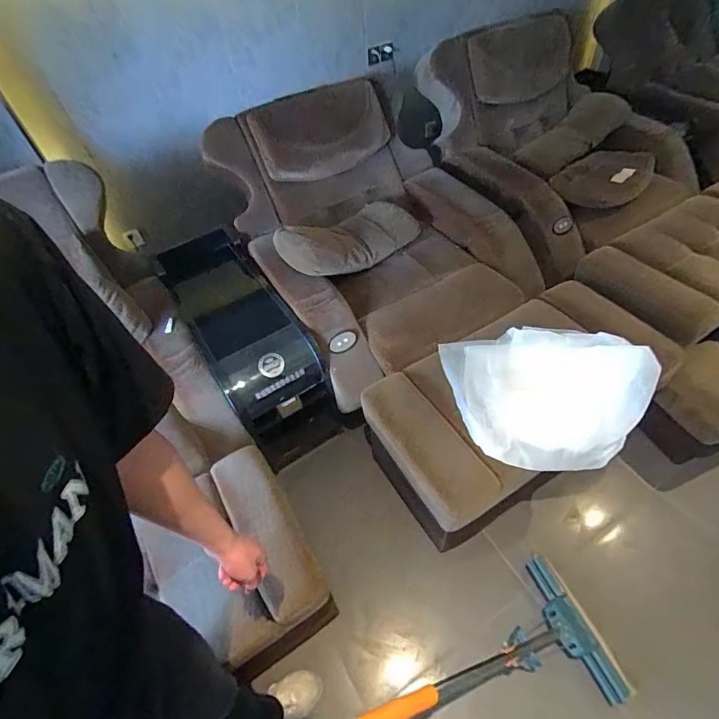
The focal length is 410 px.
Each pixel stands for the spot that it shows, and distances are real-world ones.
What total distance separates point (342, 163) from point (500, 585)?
5.318 feet

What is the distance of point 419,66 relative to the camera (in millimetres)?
1807

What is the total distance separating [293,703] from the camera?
109.1 cm

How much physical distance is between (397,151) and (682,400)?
1.41m

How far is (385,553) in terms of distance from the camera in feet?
4.66

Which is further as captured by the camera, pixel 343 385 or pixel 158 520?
pixel 343 385

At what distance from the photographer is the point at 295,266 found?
55.95 inches

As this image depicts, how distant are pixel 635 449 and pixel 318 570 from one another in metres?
1.20

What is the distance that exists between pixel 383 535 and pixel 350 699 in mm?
470

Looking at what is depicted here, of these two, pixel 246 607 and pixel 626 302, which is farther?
pixel 626 302

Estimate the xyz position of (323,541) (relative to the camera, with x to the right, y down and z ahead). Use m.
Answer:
(-0.129, 0.640, 1.447)

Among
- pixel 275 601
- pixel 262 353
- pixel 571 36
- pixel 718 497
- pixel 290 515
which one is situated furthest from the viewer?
pixel 571 36

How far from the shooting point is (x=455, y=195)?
1.69 metres

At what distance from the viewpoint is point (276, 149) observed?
1589 mm

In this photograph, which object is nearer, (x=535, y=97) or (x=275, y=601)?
(x=275, y=601)

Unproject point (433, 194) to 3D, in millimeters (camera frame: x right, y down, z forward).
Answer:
(311, -693, 1727)

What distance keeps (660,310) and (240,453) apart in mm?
1481

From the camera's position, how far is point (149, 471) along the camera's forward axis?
18.84 inches

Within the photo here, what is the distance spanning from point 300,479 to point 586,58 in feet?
8.49

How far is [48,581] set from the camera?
0.26 meters

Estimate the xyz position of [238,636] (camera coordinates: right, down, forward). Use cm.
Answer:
(-26.5, 60.8, 90.3)

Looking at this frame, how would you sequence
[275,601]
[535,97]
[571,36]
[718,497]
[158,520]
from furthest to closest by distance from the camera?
[571,36], [535,97], [718,497], [275,601], [158,520]

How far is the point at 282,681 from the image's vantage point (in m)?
1.13
